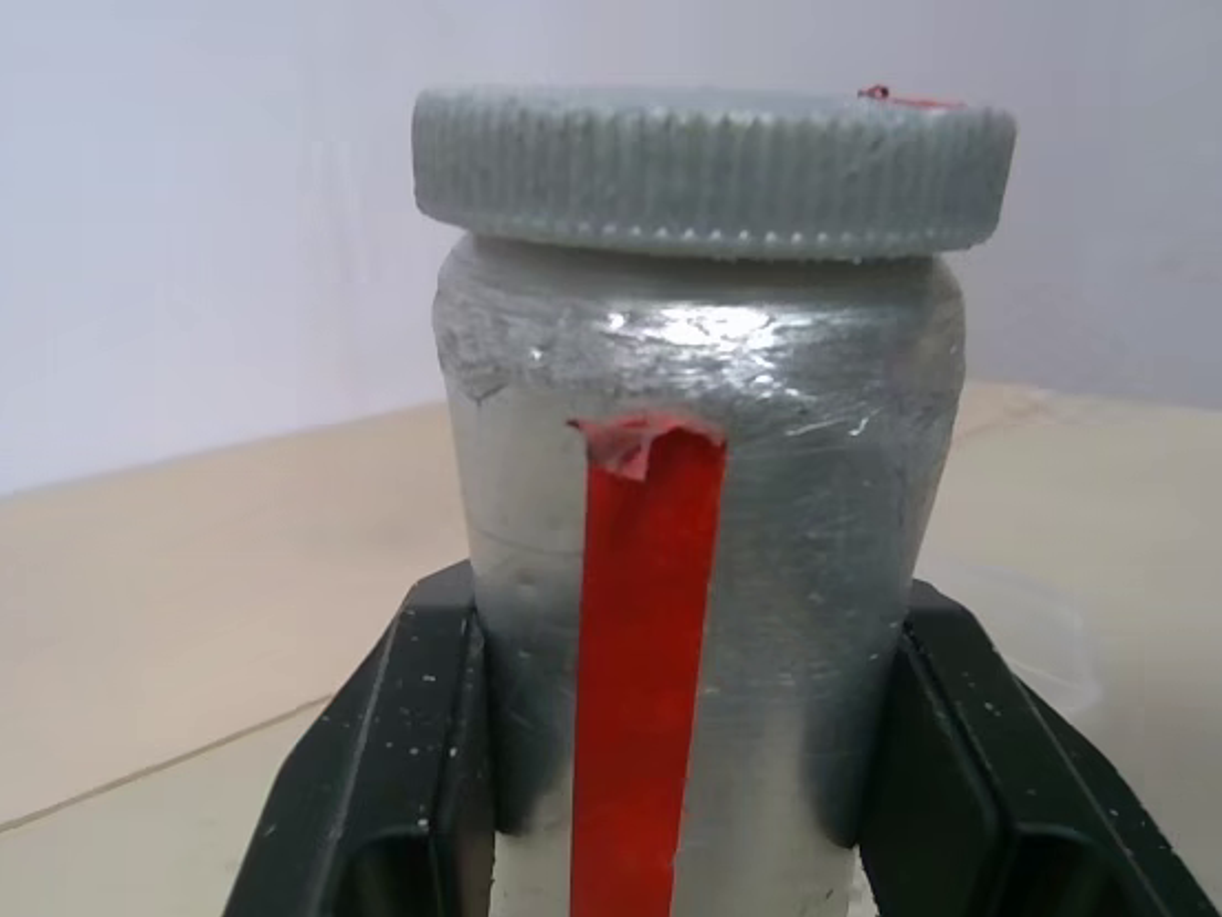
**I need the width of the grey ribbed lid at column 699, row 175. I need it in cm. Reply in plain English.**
About 1.0 cm across.

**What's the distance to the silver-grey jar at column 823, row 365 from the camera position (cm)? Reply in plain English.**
That's 5.9 cm.

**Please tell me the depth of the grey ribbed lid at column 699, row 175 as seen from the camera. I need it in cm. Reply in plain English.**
Somewhere near 5.5 cm.

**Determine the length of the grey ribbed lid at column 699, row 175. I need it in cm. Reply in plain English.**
Estimated 4.2 cm.

